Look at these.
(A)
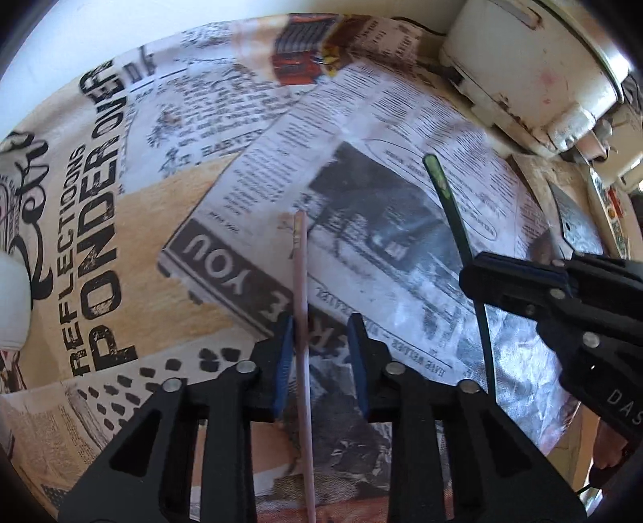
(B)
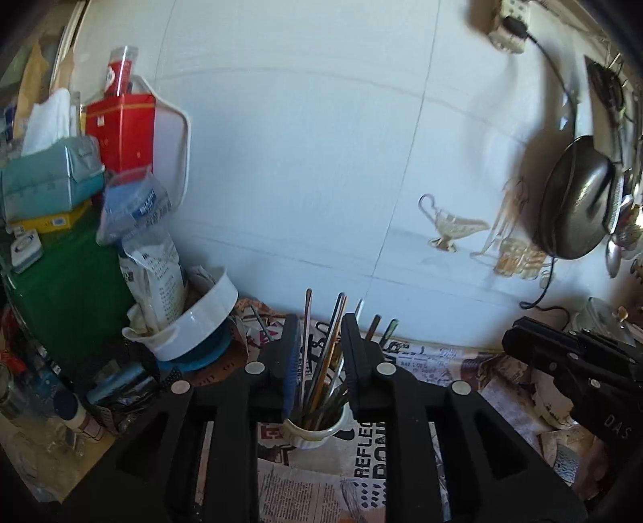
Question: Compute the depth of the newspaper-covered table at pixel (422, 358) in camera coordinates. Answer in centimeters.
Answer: 47.4 centimetres

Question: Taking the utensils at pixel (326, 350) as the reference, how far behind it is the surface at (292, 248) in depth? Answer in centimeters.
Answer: 9.7 centimetres

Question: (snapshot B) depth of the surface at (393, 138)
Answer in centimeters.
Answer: 29.7 centimetres

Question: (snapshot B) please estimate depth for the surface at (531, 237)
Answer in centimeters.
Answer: 32.5 centimetres

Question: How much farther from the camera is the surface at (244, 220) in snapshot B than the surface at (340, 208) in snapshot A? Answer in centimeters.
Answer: 23.8 centimetres

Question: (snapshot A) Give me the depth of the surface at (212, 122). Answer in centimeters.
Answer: 15.9 centimetres

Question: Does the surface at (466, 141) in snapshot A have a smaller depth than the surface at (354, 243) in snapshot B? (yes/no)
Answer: yes

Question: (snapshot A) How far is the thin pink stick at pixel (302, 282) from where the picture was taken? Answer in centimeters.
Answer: 13.1 centimetres

